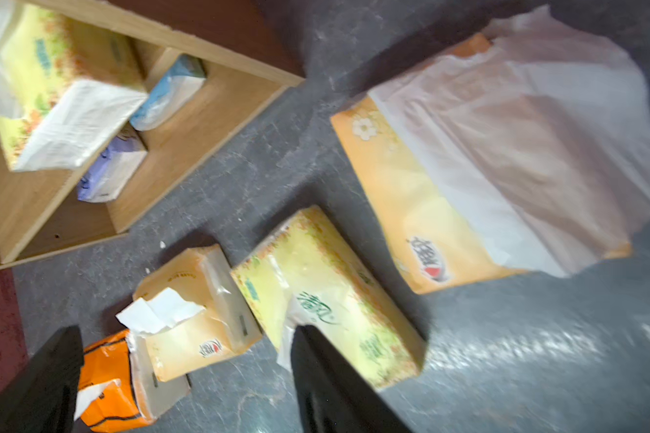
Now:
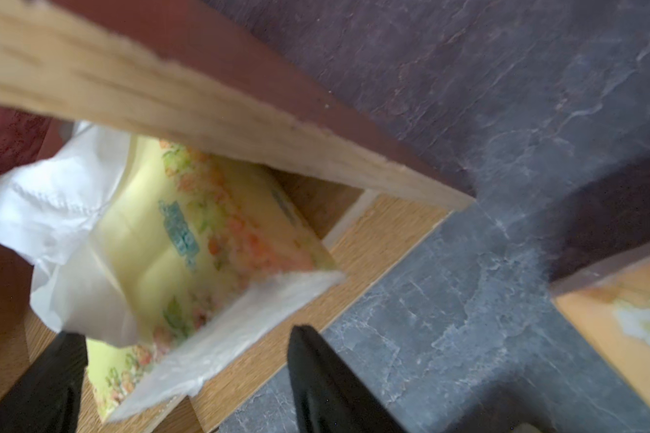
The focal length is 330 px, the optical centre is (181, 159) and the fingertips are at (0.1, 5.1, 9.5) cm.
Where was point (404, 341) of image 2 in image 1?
[261, 163]
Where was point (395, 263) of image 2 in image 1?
[260, 110]
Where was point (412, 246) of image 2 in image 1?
[271, 97]
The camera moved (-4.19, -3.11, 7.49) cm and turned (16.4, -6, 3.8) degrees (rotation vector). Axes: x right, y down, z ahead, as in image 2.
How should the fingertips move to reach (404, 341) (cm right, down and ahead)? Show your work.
Same point in image 1: (261, 163)
Lens distortion: small
Corrected for the turn = (261, 163) rotated by (-16.4, 6, -3.8) degrees = (307, 255)
Shift in x = 307 − 404 = -97 px
Pixels from centre = 307 − 181 = 126 px
Depth = (focal length × move right − pixels from centre × move ahead) / shift = (330 × (-4.19) − 126 × 7.49) / (-97) = (-1382.7 − 943.74) / (-97) = -2326.44 / (-97) = 24.0 cm
Right of the camera ≈ 16.3 cm
Down from the camera ≈ 12.4 cm
From the fingertips = (right, down, depth) − fingertips = (16.3, 12.4, 24.0) − (0.1, 5.1, 9.5) = (16.2, 7.3, 14.5) cm
Would closing now pinch that exact spot? no
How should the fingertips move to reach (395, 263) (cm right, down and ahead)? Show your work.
Same point in image 1: (260, 110)
Lens distortion: small
Corrected for the turn = (260, 110) rotated by (-16.4, 6, -3.8) degrees = (297, 199)
Shift in x = 297 − 395 = -98 px
Pixels from centre = 297 − 181 = 116 px
Depth = (focal length × move right − pixels from centre × move ahead) / shift = (330 × (-4.19) − 116 × 7.49) / (-98) = (-1382.7 − 868.84) / (-98) = -2251.54 / (-98) = 23.0 cm
Right of the camera ≈ 15.0 cm
Down from the camera ≈ 6.8 cm
From the fingertips = (right, down, depth) − fingertips = (15.0, 6.8, 23.0) − (0.1, 5.1, 9.5) = (14.9, 1.7, 13.5) cm
Would closing now pinch that exact spot? no
